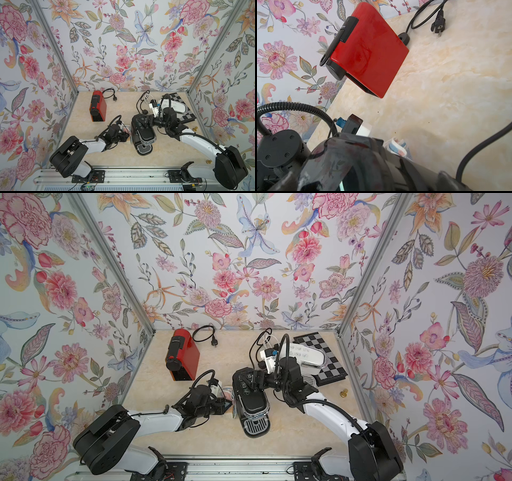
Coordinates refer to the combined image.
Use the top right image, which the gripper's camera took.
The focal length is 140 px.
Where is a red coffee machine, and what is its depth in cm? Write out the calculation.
Pixel: (366, 51)
Endpoints: (337, 32), (398, 69)
Size in pixels = √((398 - 337)² + (69 - 32)²) = 71 px
Actual size ≈ 21.1 cm
Distance = focal length · actual size / size in pixels = 140 · 21.1 / 71 = 41.6 cm
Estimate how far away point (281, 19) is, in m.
0.574
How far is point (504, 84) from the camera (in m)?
0.243
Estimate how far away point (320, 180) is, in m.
0.087
